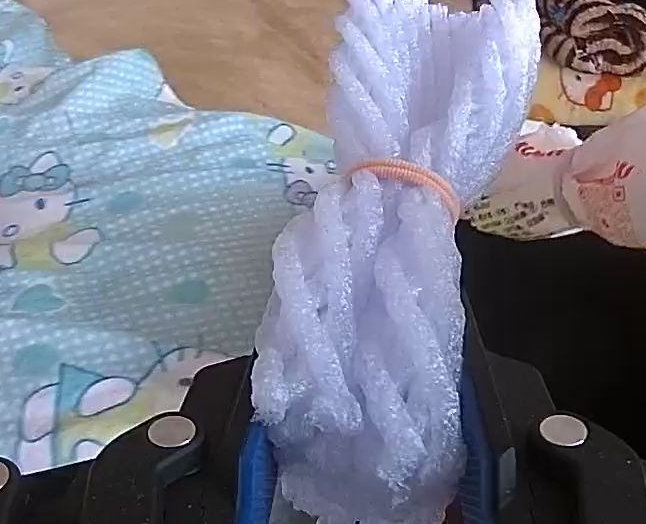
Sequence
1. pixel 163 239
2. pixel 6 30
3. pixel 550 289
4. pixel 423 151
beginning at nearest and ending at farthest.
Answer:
pixel 423 151, pixel 163 239, pixel 550 289, pixel 6 30

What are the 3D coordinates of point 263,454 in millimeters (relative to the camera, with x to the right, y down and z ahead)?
(-9, 28, 85)

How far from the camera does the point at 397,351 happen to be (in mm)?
92

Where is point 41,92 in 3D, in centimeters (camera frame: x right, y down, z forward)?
(-20.8, -11.7, 40.6)

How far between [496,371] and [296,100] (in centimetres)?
43.6

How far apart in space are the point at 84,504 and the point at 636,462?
0.225 feet

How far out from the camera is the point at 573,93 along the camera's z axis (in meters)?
0.836

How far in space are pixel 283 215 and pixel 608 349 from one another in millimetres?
235

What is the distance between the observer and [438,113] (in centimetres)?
14.0

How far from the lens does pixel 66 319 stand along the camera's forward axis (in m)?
0.284

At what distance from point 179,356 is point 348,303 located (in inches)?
7.92

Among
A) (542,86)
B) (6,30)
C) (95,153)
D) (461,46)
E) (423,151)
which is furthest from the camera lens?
(542,86)

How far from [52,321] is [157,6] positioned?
46.7 centimetres

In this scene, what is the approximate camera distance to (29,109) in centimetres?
39.7

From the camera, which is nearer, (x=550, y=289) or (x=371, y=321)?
(x=371, y=321)

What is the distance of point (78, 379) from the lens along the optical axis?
0.257 metres

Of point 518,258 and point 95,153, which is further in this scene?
point 518,258

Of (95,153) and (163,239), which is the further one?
(95,153)

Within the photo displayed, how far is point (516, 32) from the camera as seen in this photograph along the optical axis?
0.500 feet

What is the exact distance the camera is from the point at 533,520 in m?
0.069

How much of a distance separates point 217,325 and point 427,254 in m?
0.216

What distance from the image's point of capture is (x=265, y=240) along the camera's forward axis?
356mm

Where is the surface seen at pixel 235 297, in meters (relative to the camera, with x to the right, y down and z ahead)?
(-0.046, 0.019, 0.321)
